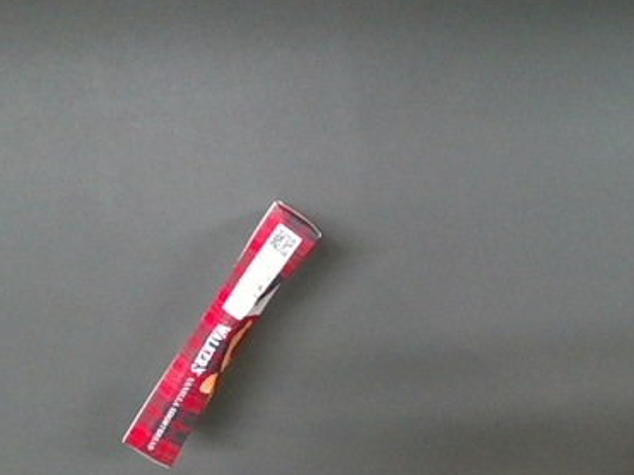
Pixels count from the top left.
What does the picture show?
A narrow red plaid Walkers shortbread box with a white label sits at an angle on a plain grey surface.
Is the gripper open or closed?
Can't tell; no gripper is visible.
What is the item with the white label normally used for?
It is packaging that holds shortbread for eating.
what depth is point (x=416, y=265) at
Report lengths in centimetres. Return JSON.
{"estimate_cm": 55.7}
